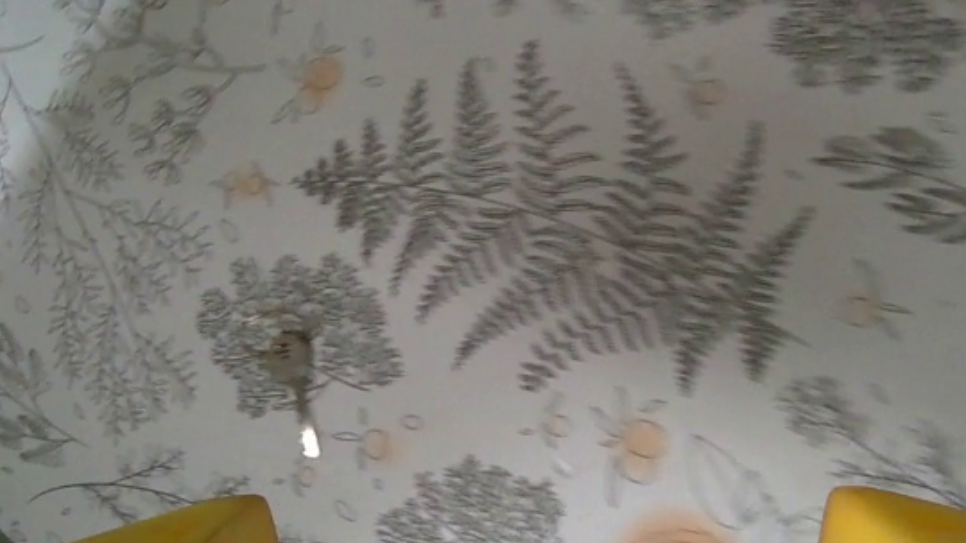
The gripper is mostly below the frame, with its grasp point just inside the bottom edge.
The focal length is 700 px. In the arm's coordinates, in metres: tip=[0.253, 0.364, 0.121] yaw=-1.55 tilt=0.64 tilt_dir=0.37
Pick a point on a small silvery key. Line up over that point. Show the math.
Small silvery key: pixel (296, 387)
Spot straight below the gripper: (641, 446)
Error right in the picture: about -0.109 m
Error up in the picture: about 0.017 m
Picture right, in the arm's axes = (cos(yaw), sin(yaw)) = (cos(-1.55), sin(-1.55)) = (0.021, -1.000)
Picture up, in the arm's axes = (-sin(yaw), cos(yaw)) = (1.000, 0.021)
Move = error right * picture right + error up * picture up = -0.109 * (0.021, -1.000) + 0.017 * (1.000, 0.021) = (0.015, 0.109) m
Goal = tip + move = (0.253, 0.364) + (0.015, 0.109) = (0.268, 0.473) m
Length of the move = sqrt(0.015^2 + 0.109^2) = 0.110 m
Lined up to begin with (within 0.02 m)? 0.110 >= 0.02, so no
